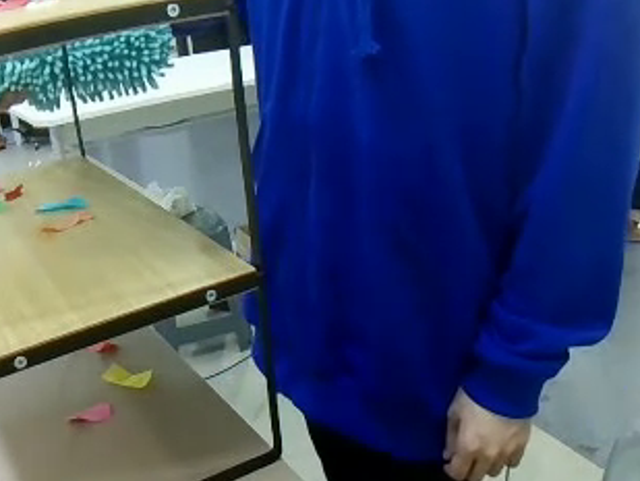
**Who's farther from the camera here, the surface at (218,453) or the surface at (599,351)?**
the surface at (599,351)

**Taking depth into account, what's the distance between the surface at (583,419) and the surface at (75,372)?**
around 1529 millimetres

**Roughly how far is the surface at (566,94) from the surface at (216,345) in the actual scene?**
around 2001 millimetres

